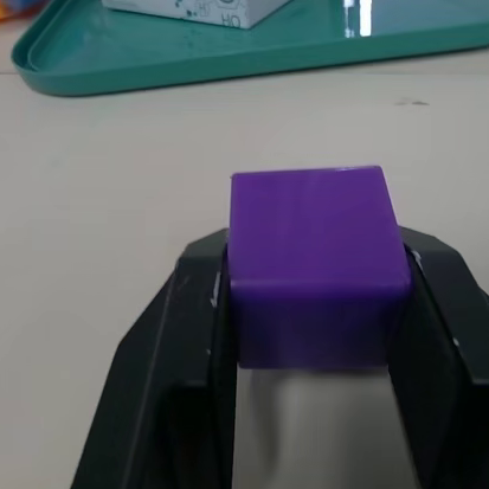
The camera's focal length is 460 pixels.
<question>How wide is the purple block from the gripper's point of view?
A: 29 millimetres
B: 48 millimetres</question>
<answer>A: 29 millimetres</answer>
